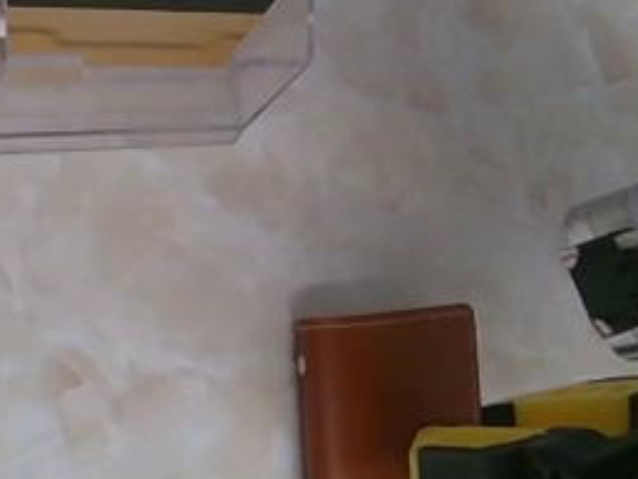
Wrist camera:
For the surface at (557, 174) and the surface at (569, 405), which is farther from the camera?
surface at (557, 174)
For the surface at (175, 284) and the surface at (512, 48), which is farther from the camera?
surface at (512, 48)
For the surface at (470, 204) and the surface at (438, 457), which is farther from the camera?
surface at (470, 204)
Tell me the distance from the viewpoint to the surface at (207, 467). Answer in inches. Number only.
12.6
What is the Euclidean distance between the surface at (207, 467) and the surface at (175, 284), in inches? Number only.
2.4
